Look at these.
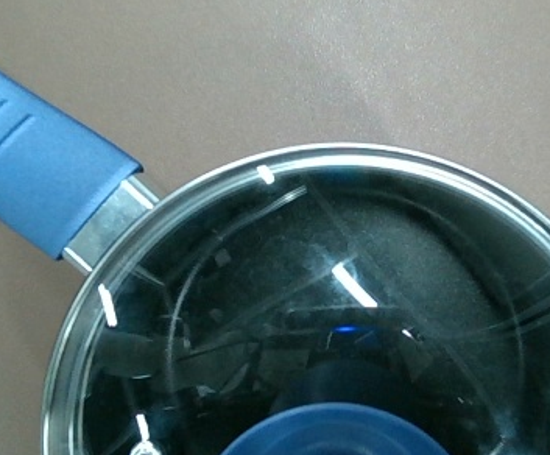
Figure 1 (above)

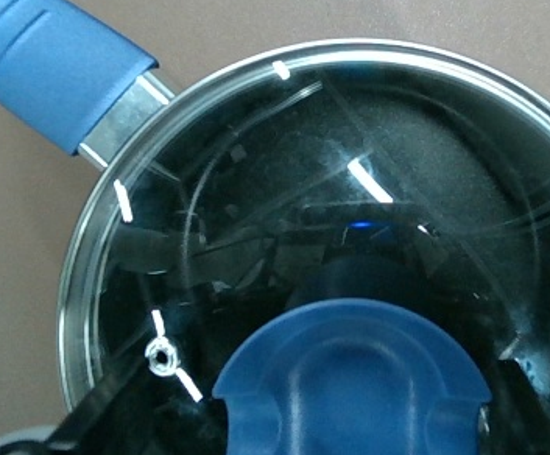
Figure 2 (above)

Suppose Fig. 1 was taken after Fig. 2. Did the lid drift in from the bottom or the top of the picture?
the top
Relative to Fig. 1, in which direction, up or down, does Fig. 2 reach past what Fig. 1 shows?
down
